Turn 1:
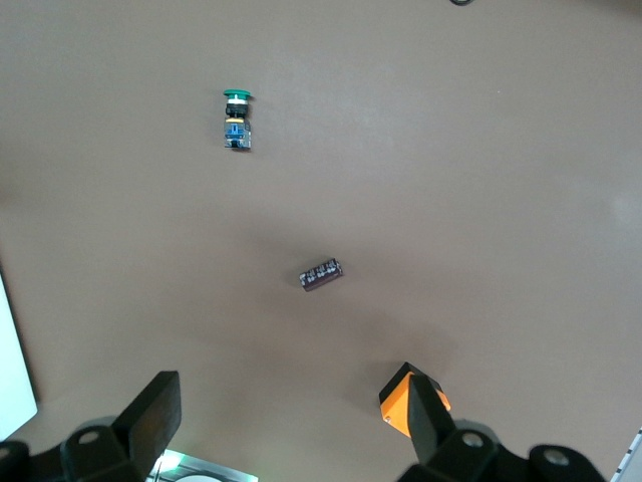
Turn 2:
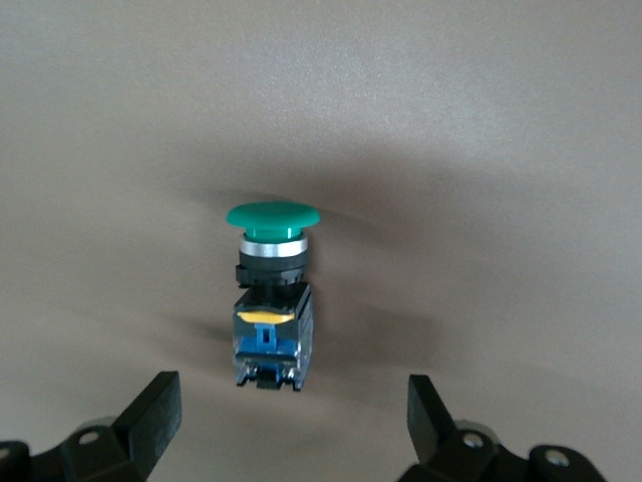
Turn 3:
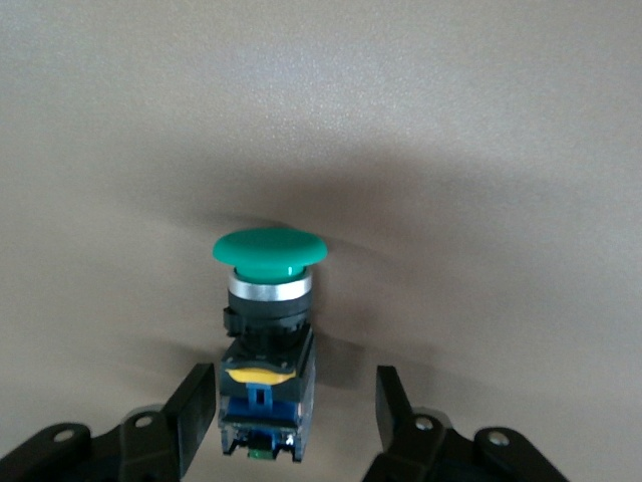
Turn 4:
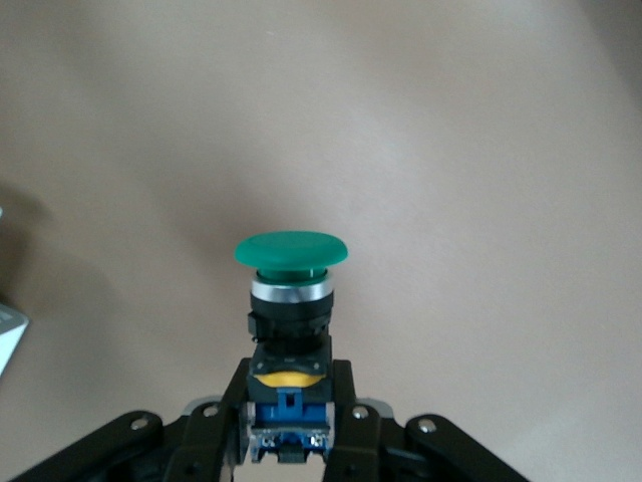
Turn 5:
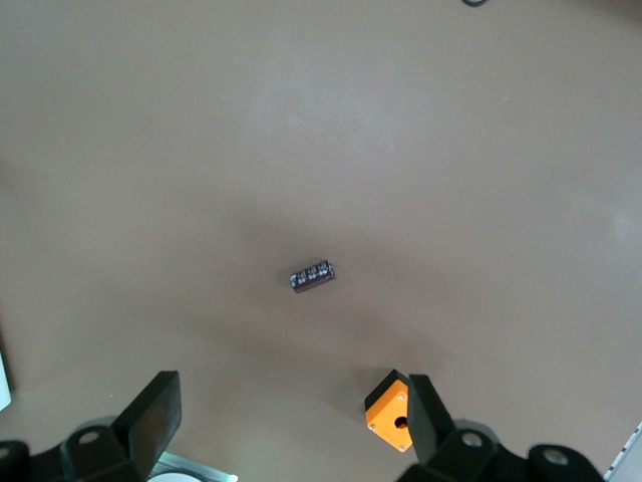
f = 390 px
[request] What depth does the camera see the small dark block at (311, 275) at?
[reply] Roughly 22.3 in
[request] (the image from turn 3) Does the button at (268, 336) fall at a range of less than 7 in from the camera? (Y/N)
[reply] Y
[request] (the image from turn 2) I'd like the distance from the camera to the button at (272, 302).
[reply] Roughly 6.3 in
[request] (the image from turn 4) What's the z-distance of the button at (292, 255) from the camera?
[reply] Roughly 4.7 in
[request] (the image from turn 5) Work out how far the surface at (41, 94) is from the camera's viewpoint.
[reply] Roughly 21.4 in
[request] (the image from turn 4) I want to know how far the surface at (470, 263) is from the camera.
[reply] Roughly 13.9 in
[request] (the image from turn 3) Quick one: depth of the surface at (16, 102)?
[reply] Roughly 5.9 in
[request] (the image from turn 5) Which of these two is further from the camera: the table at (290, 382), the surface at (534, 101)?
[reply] The table at (290, 382)
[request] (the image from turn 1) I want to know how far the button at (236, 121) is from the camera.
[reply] Roughly 20.9 in
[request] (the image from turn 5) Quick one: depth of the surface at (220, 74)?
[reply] Roughly 20.9 in
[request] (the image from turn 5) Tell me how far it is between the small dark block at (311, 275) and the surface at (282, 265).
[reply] Roughly 2.0 in
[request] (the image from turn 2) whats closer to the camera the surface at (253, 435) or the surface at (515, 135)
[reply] The surface at (515, 135)
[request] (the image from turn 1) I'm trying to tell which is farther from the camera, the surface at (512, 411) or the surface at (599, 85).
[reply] The surface at (512, 411)
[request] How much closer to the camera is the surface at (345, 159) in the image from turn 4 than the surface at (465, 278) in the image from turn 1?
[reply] 10.3 in
